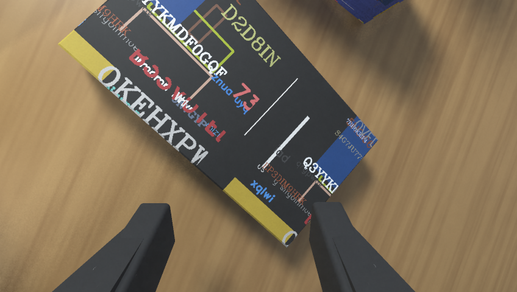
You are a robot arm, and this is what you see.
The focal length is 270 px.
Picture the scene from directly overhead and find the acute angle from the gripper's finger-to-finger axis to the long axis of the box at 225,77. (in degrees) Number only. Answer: 44
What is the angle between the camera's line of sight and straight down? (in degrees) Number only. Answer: 15
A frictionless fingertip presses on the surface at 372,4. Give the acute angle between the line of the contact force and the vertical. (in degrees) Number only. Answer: 90
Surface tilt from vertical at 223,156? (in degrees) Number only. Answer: 90
